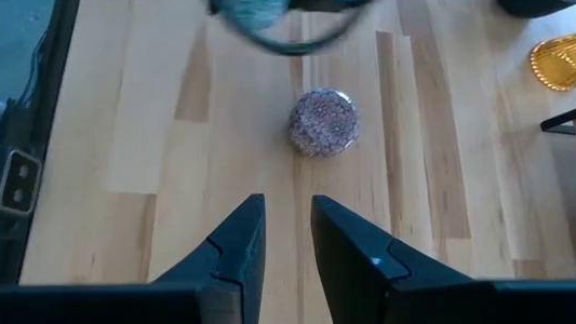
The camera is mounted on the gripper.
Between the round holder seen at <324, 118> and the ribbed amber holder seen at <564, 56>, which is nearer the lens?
round holder
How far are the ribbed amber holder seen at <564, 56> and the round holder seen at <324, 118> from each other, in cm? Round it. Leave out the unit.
33
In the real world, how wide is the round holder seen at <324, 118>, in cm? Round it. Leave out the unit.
6
